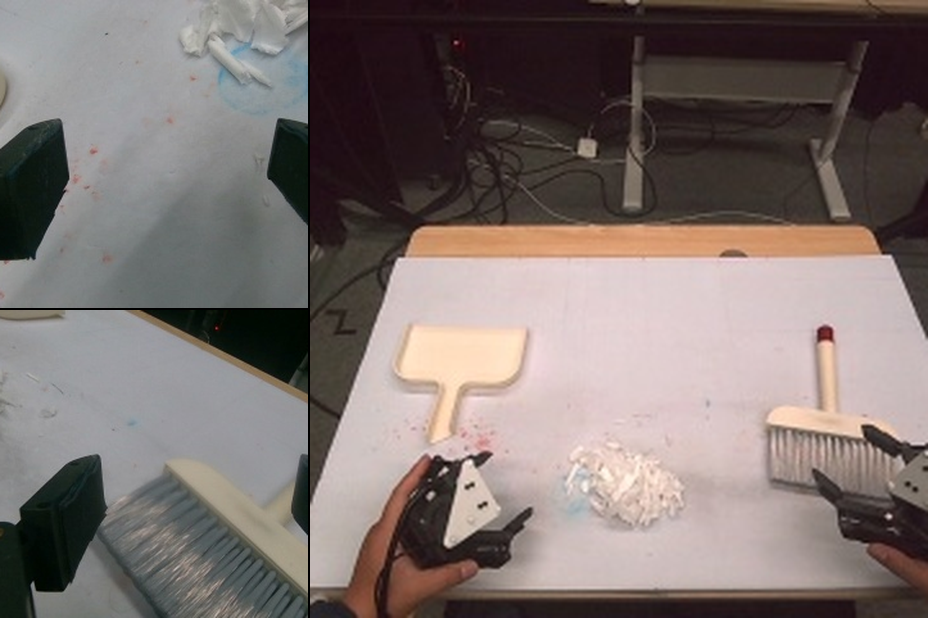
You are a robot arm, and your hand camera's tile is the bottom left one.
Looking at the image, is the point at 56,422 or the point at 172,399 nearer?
the point at 56,422

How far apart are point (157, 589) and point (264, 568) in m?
0.072

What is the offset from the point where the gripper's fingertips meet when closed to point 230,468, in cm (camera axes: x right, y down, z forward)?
(5.3, -0.2, 14.3)

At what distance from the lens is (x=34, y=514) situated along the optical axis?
0.068m

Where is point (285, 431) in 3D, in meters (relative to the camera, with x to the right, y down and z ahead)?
(0.161, -0.040, 0.328)

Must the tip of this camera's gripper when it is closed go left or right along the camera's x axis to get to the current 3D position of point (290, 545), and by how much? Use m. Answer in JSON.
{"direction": "right", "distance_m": 0.075}

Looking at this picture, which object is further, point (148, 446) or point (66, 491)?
point (148, 446)

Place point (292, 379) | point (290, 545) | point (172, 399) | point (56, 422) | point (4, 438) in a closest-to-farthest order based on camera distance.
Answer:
point (290, 545)
point (4, 438)
point (56, 422)
point (172, 399)
point (292, 379)

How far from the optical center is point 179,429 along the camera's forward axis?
28.3 centimetres

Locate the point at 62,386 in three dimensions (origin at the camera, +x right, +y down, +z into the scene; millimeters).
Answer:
(-94, -80, 296)

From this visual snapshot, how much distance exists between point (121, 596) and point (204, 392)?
0.273 meters

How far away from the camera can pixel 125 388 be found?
0.320 meters

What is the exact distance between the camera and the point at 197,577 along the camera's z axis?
0.169 meters

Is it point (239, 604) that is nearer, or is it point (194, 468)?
point (239, 604)

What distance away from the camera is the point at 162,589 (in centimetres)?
16.1

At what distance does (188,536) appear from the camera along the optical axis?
190 mm

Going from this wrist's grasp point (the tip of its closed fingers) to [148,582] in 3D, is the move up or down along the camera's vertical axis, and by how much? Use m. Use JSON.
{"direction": "down", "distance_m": 0.062}

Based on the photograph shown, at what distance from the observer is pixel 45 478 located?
20.4cm

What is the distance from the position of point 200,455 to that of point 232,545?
0.322ft

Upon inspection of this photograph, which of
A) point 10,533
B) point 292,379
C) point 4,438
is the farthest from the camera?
point 292,379

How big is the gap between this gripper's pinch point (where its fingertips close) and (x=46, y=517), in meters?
0.062

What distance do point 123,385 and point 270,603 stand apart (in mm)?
261

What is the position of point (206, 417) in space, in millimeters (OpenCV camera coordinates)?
(59, -53, 312)

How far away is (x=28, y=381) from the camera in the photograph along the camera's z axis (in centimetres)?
29.1

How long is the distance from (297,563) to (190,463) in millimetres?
112

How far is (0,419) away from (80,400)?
7.4 cm

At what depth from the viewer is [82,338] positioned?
0.397 meters
